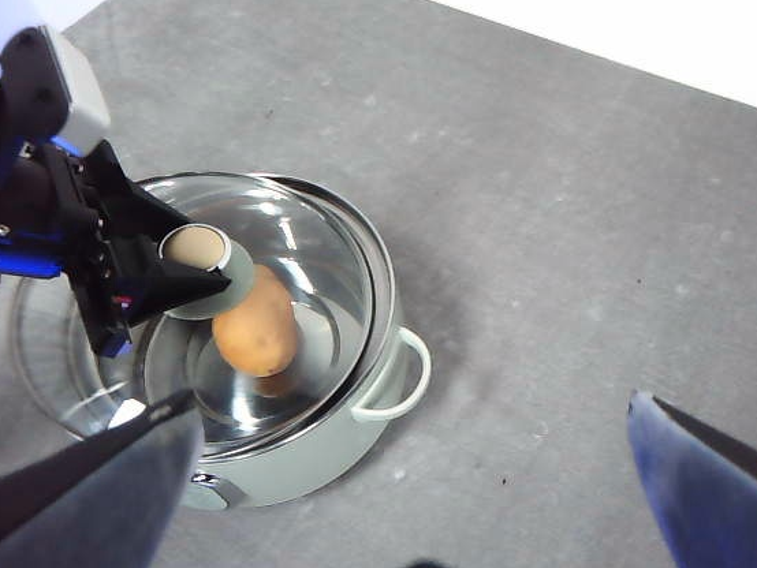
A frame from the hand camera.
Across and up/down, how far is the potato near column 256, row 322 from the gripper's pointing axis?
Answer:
Left: 12.1 centimeters, down: 12.3 centimeters
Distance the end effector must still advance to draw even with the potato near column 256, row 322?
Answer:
31.1 centimeters
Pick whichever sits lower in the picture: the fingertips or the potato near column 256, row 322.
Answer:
The fingertips
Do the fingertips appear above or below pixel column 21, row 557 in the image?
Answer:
Above
